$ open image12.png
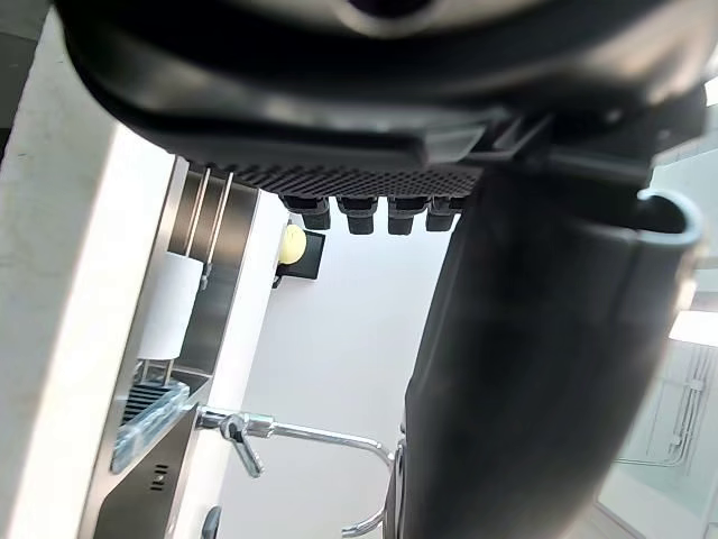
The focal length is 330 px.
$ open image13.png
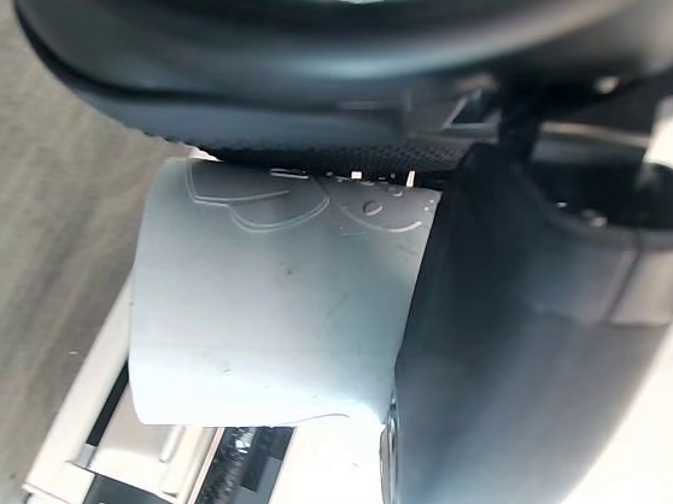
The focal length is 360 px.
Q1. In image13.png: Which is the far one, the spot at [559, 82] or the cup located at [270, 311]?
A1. the cup located at [270, 311]

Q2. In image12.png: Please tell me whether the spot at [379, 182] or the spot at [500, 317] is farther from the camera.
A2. the spot at [379, 182]

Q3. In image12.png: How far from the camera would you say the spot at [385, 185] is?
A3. 2.9 inches

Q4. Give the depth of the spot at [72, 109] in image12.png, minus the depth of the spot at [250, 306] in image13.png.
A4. 4.3 inches

